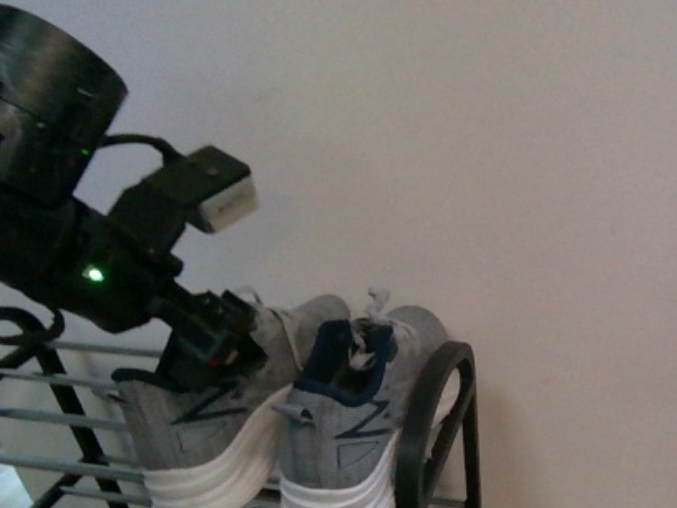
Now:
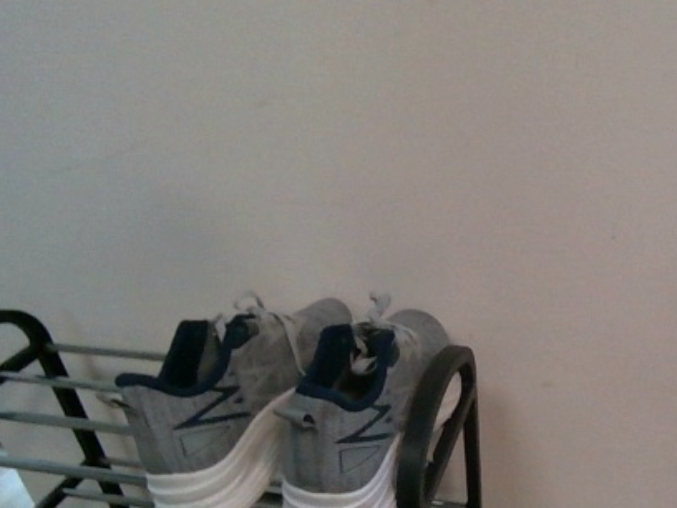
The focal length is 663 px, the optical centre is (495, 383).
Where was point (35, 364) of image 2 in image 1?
[33, 361]
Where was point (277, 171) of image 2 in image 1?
[276, 168]
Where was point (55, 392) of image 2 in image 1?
[53, 389]
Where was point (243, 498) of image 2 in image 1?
[240, 494]
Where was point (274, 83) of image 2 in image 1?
[273, 80]
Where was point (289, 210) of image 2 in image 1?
[288, 206]
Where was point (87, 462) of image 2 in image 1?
[85, 459]
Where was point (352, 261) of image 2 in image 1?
[351, 258]
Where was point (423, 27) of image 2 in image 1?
[422, 23]
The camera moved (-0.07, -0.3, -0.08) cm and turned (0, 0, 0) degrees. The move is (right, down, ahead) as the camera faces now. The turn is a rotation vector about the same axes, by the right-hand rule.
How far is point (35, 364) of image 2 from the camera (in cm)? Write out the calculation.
In image 1: (33, 361)
Lens distortion: small
Corrected for the turn = (33, 361) rotated by (0, 0, 0) degrees = (33, 361)
Disparity in y = 361 - 364 = -3 px, too small to triangulate
Estimated depth ≈ 72.0 cm
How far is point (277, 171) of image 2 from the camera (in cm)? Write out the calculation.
In image 1: (276, 168)
Lens distortion: small
Corrected for the turn = (276, 168) rotated by (0, 0, 0) degrees = (276, 168)
Disparity in y = 168 - 171 = -3 px, too small to triangulate
Estimated depth ≈ 57.9 cm
